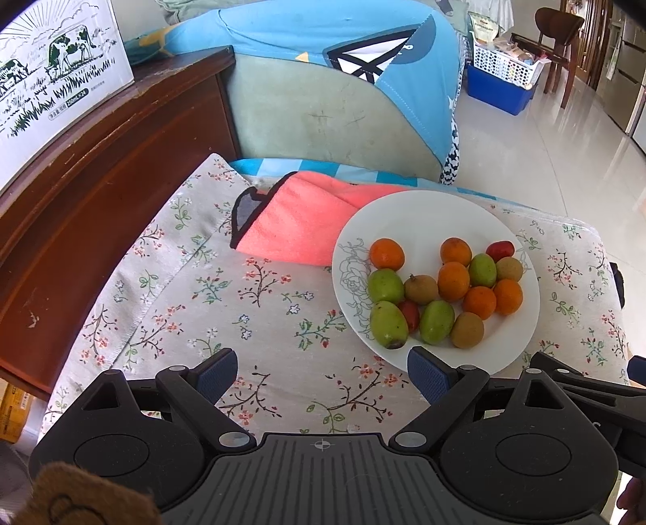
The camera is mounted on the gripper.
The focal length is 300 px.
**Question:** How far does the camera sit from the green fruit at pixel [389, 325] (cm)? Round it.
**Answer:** Its depth is about 21cm.

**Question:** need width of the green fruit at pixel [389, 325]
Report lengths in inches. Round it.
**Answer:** Roughly 1in.

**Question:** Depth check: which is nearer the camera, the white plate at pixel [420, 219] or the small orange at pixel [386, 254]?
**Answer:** The small orange is closest.

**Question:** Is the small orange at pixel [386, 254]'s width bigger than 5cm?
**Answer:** no

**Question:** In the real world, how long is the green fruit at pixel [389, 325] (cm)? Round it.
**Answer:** I make the green fruit at pixel [389, 325] about 4cm.

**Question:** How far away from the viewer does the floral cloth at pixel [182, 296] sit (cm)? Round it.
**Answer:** It's 28cm away.

